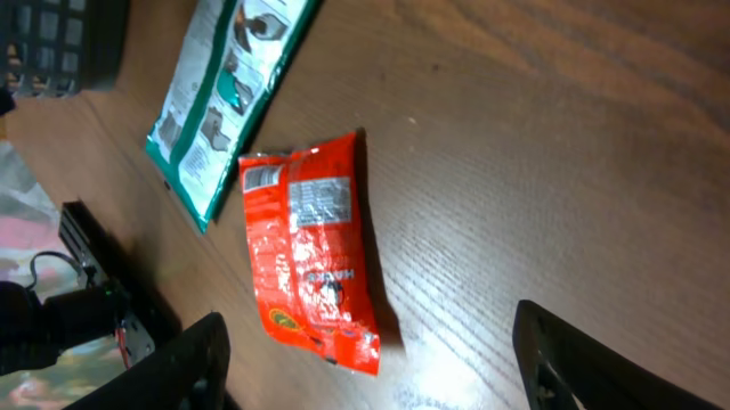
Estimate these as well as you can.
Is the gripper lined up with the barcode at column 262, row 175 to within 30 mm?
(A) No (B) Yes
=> A
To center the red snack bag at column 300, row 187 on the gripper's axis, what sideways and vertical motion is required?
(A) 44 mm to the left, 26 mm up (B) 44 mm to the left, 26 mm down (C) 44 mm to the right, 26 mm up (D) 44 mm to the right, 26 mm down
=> B
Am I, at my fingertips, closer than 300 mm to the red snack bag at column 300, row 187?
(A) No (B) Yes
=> B
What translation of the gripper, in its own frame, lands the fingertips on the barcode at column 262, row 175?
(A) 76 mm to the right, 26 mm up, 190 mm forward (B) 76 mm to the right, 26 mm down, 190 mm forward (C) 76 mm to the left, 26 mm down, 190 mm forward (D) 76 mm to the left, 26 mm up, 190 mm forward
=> C
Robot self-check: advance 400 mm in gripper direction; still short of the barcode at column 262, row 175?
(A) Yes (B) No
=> B
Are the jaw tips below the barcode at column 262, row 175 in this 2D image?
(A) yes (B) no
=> A
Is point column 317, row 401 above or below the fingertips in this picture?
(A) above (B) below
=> B
